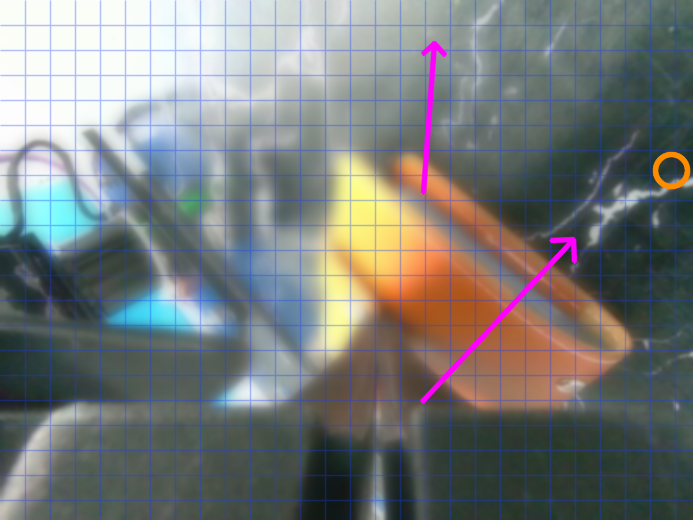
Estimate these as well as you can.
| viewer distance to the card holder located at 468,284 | 109 millimeters |
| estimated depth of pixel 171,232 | 339 millimeters |
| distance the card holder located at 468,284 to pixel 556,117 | 41 millimeters |
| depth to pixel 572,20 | 76 millimeters |
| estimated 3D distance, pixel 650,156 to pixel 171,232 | 314 millimeters |
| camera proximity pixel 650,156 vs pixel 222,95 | Pixel 650,156 |
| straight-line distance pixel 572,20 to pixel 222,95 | 138 millimeters |
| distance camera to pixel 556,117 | 86 millimeters |
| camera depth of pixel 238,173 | 209 millimeters |
